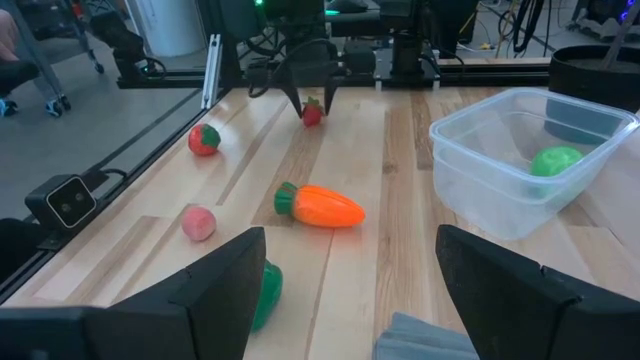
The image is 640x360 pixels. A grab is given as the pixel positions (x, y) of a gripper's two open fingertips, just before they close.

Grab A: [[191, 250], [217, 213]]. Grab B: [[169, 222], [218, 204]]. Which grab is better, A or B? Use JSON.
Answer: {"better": "A", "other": "misses"}

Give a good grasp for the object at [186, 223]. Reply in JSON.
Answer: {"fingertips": [[174, 239], [226, 219]]}

